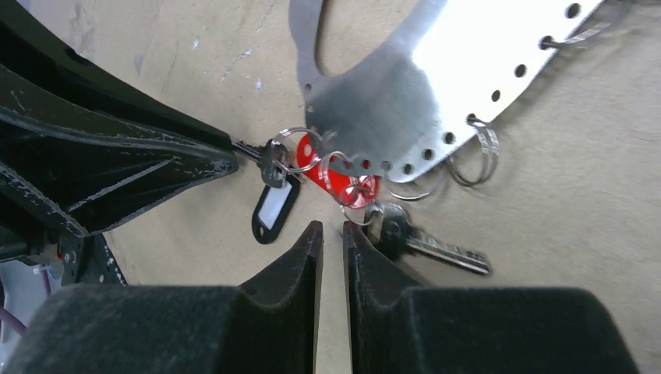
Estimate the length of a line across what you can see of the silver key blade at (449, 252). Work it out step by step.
True span: about 3.1 cm
Endpoints: (409, 237), (490, 268)
Span in the image = sqrt((490 - 409)^2 + (268 - 237)^2) = 87 px
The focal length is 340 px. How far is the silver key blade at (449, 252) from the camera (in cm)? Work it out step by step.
Depth = focal length * true span / span in the image = 340 * 3.1 / 87 = 12.1 cm
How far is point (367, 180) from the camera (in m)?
0.144
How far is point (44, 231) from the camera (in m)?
0.146
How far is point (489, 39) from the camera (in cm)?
10.9
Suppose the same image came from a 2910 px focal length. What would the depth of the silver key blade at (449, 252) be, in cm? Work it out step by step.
Depth = focal length * true span / span in the image = 2910 * 3.1 / 87 = 103.7 cm
